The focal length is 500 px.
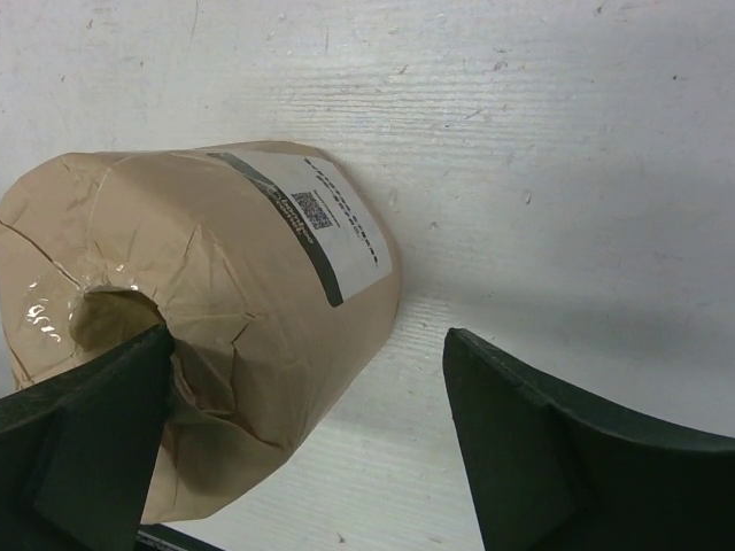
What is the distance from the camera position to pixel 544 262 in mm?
203

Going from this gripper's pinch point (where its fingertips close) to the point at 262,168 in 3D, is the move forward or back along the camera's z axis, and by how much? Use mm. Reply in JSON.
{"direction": "forward", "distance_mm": 20}

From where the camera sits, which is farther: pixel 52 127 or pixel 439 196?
pixel 52 127

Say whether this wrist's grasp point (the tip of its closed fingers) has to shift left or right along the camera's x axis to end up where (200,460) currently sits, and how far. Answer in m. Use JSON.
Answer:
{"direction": "left", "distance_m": 0.028}

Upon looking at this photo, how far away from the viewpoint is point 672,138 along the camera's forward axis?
0.183 metres

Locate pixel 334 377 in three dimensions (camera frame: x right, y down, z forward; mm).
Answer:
(-11, 33, 163)

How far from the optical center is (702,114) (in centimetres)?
17.9

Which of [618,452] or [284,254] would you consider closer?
[618,452]

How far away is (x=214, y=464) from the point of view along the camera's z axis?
5.11 inches

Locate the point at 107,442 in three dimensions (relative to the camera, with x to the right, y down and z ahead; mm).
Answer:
(-52, 34, 95)

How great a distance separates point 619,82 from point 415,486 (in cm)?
19.1

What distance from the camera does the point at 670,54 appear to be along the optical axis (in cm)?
17.8

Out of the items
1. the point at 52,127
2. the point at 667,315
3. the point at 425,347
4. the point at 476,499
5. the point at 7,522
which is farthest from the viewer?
the point at 52,127

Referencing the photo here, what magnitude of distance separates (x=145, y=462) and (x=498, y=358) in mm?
88

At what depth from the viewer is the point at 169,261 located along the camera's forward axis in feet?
0.397

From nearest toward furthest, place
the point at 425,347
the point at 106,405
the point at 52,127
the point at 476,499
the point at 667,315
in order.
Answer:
the point at 106,405 → the point at 476,499 → the point at 667,315 → the point at 425,347 → the point at 52,127

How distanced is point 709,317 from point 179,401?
0.185 m

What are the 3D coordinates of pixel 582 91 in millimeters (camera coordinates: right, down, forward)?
(78, -67, 188)

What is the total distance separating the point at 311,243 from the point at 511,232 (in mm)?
88

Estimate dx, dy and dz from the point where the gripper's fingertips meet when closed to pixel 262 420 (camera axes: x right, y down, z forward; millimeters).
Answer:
(-10, 20, -19)

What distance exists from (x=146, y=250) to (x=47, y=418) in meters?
0.056

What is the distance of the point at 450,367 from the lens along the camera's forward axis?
0.147 meters

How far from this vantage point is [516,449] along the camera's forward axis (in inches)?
3.95

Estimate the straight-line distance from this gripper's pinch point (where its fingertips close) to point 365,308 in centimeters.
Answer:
4.1

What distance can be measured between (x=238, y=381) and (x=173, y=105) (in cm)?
16.8

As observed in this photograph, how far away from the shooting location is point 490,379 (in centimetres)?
11.4

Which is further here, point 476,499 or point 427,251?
point 427,251
